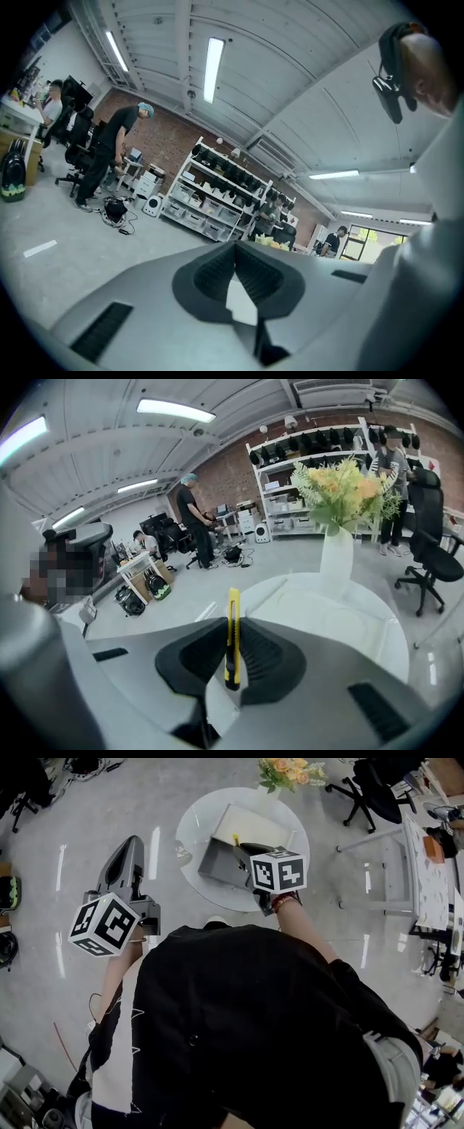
Of the two, point (232, 526) and the white vase at (339, 556), which is closest to the camera?
the white vase at (339, 556)
Is point (243, 570) farther from the camera than point (207, 470), or is it the other way around?
point (207, 470)
What's the distance to point (163, 468) from the camera position? No need to be exact. Say it as you would aloud.
nine feet
For the log: distance between the white vase at (339, 556) and point (273, 534)? No need to be exact. Say it as you would aloud.
seven feet
